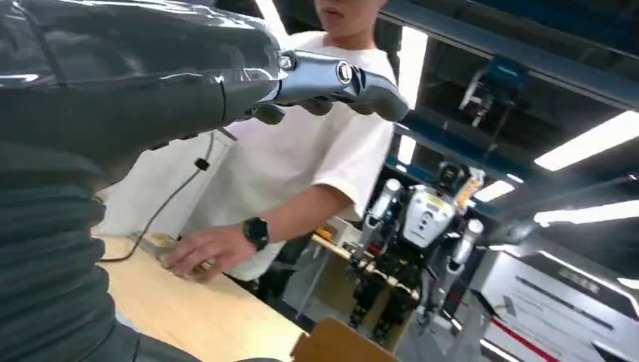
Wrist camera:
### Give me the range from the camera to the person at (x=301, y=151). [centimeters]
76.1 centimeters or so.

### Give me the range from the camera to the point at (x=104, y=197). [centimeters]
51.6 centimeters or so.

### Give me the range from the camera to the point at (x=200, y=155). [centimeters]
65.2 centimeters or so.

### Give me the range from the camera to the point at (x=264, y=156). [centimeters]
77.6 centimeters or so.

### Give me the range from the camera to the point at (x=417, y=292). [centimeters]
218.1 centimeters or so.

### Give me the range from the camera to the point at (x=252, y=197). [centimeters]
78.8 centimeters or so.

